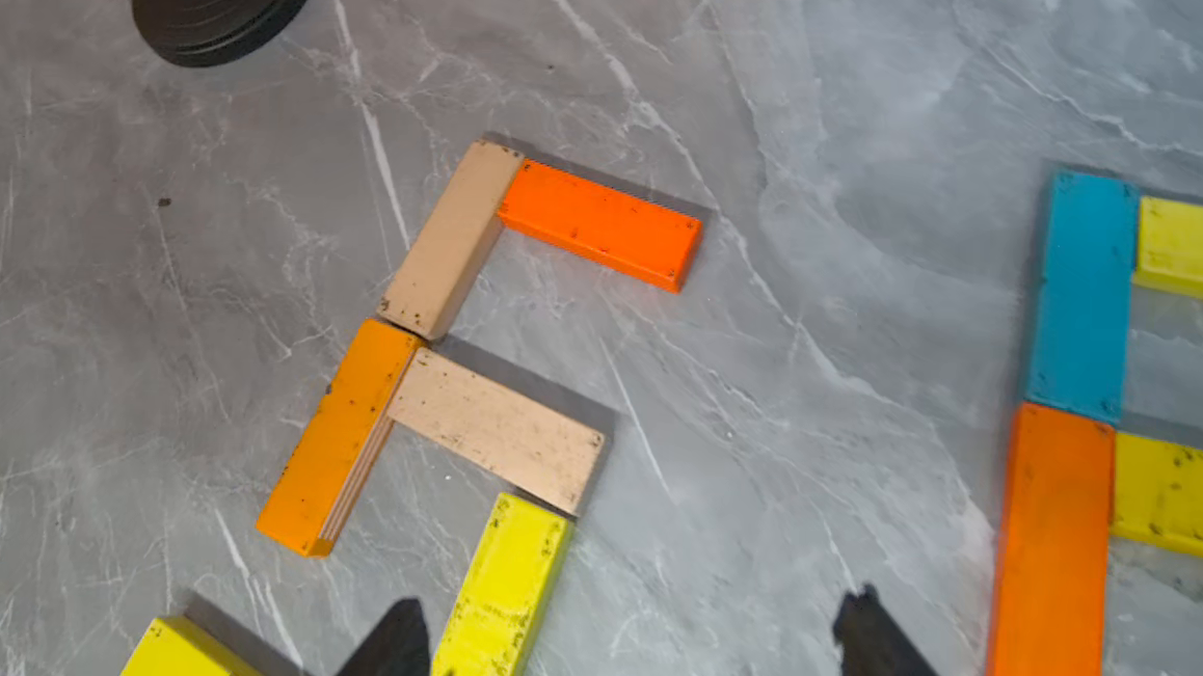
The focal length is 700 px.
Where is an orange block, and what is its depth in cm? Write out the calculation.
Pixel: (585, 217)
Endpoints: (509, 187), (691, 258)
Span in pixels = sqrt((691 - 509)^2 + (258 - 187)^2) = 195 px
Actual span: about 9.0 cm
Distance from the camera = focal length * actual span / span in pixels = 700 * 9.0 / 195 = 32.3 cm
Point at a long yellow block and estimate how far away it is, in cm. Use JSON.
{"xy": [515, 563], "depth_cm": 25.2}
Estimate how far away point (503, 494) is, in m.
0.264
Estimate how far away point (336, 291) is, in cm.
33.0
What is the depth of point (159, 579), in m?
0.289
